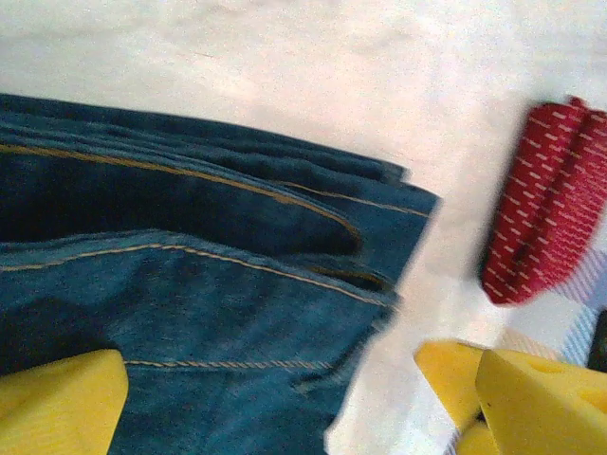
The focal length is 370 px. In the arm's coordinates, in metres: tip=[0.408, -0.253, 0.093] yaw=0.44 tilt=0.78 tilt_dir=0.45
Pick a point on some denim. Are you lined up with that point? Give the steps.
Denim: pixel (230, 255)
Going straight down, the gripper lands at: (222, 309)
Gap right in the image: about 0.005 m
Gap up in the image: about 0.017 m
Image right, in the arm's axes = (cos(yaw), sin(yaw)) = (cos(0.44), sin(0.44)) = (0.905, 0.426)
Image up, in the arm's axes = (-sin(yaw), cos(yaw)) = (-0.426, 0.905)
Move = gap right * image right + gap up * image up = 0.005 * (0.905, 0.426) + 0.017 * (-0.426, 0.905) = (-0.003, 0.018) m
Target = tip + move = (0.408, -0.253) + (-0.003, 0.018) = (0.405, -0.235) m
Distance to move = sqrt((-0.003)^2 + 0.018^2) = 0.018 m
Lined up (within 0.02 m)? 0.018 < 0.02, so yes
